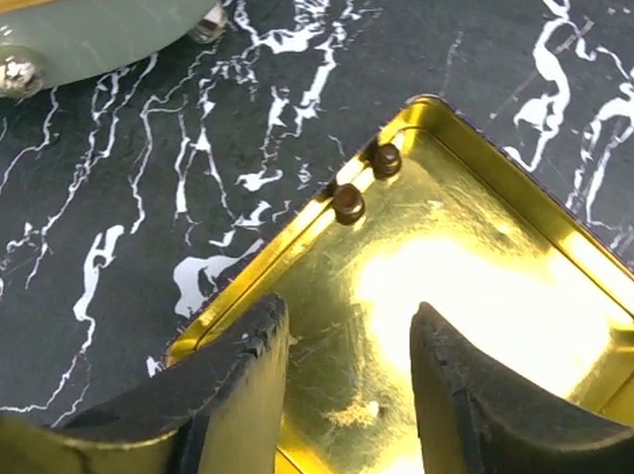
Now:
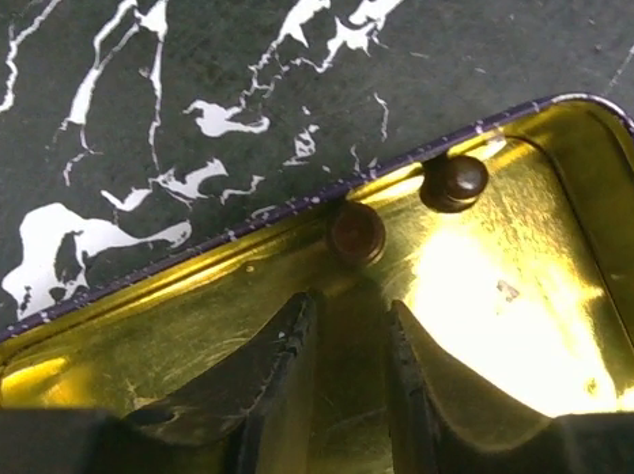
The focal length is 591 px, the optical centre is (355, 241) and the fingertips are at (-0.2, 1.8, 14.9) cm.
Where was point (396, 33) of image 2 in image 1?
[328, 101]
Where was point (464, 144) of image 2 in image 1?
[383, 142]
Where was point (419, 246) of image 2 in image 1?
[383, 200]
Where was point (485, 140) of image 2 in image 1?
[392, 135]
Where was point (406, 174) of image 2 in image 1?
[361, 166]
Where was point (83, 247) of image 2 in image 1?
[211, 274]
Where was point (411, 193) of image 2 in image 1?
[369, 175]
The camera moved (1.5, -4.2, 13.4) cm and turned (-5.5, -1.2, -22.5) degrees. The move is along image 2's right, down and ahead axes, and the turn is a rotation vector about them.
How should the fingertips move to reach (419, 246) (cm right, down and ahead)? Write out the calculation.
Match in image 1: (383, 200)
Lens distortion: small
With the camera's turn undone = (383, 200) rotated by (5.5, 1.2, 22.5) degrees = (420, 160)
Parallax in y = 160 − 246 = -86 px
Pixels from centre = 160 − 241 = -81 px
Depth = (focal length × move down − pixels from centre × move ahead) ÷ parallax = (591 × (-4.2) − (-81) × 13.4) ÷ (-86) = (-2482.2 − (-1085.4)) ÷ (-86) = -1396.8 ÷ (-86) = 16.2 cm
Right of the camera = (x − centre x) × depth ÷ focal length = (419 − 355) × 16.2 ÷ 591 = 1.8 cm
Down from the camera = (y − centre y) × depth ÷ focal length = (246 − 241) × 16.2 ÷ 591 = 0.1 cm
From the fingertips = (right, down, depth) − fingertips = (1.8, 0.1, 16.2) − (-0.2, 1.8, 14.9) = (2.0, -1.7, 1.3) cm
If I closed now, would that point be between the fingertips? no
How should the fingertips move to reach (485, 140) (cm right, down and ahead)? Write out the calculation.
Match in image 1: (392, 135)
Lens distortion: small
With the camera's turn undone = (392, 135) rotated by (5.5, 1.2, 22.5) degrees = (455, 102)
Parallax in y = 102 − 140 = -38 px
Pixels from centre = 102 − 241 = -139 px
Depth = (focal length × move down − pixels from centre × move ahead) ÷ parallax = (591 × (-4.2) − (-139) × 13.4) ÷ (-38) = (-2482.2 − (-1862.6)) ÷ (-38) = -619.6 ÷ (-38) = 16.3 cm
Right of the camera = (x − centre x) × depth ÷ focal length = (485 − 355) × 16.3 ÷ 591 = 3.6 cm
Down from the camera = (y − centre y) × depth ÷ focal length = (140 − 241) × 16.3 ÷ 591 = -2.8 cm
From the fingertips = (right, down, depth) − fingertips = (3.6, -2.8, 16.3) − (-0.2, 1.8, 14.9) = (3.8, -4.6, 1.4) cm
If I closed now, would that point be between the fingertips? no
